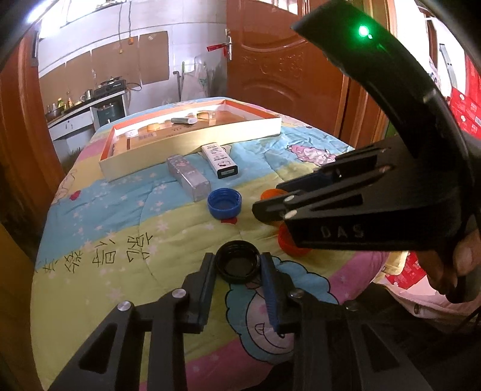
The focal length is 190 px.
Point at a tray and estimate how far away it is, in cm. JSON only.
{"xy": [192, 150], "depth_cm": 25.1}
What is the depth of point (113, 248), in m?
0.13
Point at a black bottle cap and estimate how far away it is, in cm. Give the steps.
Position in the image: (237, 261)
Edge pixels: (238, 240), (238, 284)
Apparent span = 284 - 240 = 44 px
Actual span ≈ 3.0 cm
Depth = focal length × actual span / apparent span = 190 × 3.0 / 44 = 13.0 cm
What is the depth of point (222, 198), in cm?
16.9
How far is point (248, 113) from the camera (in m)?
0.37
